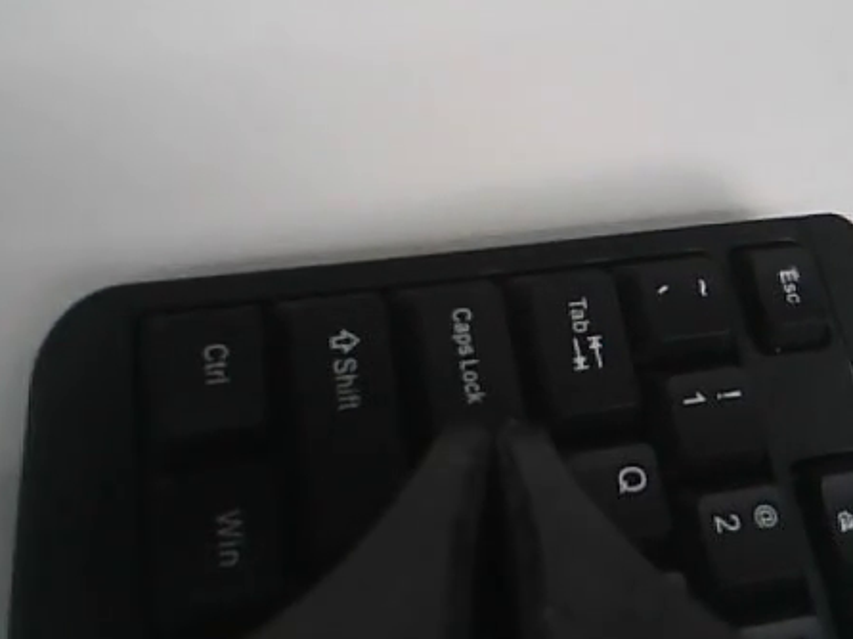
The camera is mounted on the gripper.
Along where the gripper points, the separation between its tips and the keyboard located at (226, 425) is 2cm.
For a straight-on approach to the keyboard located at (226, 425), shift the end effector 4cm to the left and 1cm up.
